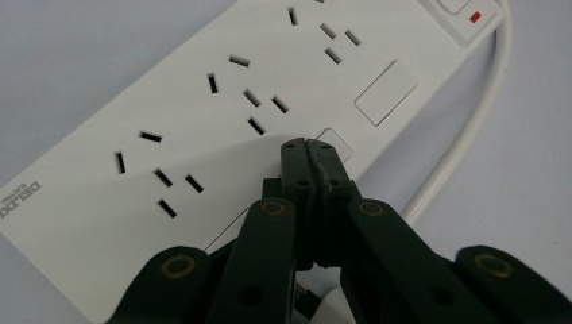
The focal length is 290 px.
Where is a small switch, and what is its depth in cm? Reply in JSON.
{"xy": [390, 89], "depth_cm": 12.4}
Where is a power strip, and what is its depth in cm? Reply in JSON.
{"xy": [324, 70], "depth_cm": 12.0}
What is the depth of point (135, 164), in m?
0.104
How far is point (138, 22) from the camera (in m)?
0.135
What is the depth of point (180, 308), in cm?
4.9
